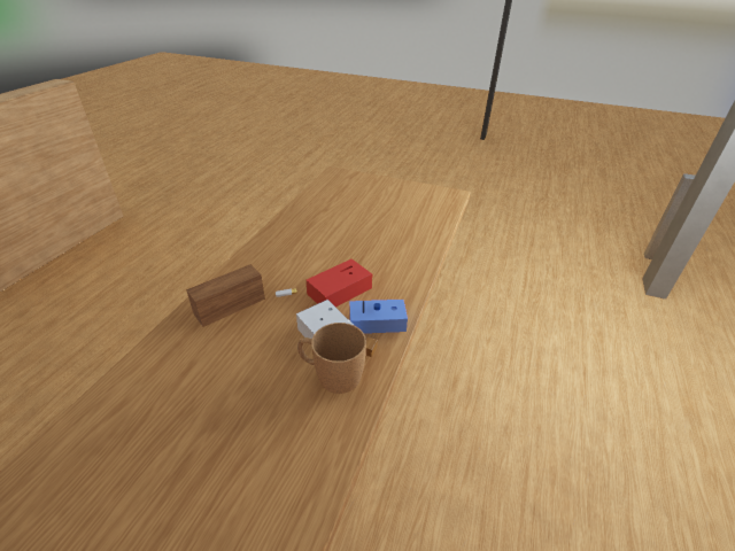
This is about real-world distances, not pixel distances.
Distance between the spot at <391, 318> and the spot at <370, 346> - 7.9 cm
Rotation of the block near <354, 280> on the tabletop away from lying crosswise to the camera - 40°
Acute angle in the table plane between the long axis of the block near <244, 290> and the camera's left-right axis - 39°
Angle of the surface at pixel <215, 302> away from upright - 0°
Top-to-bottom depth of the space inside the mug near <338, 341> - 9.3 cm
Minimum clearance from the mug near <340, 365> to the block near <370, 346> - 2.7 cm
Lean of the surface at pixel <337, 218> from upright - 90°
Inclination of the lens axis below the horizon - 38°
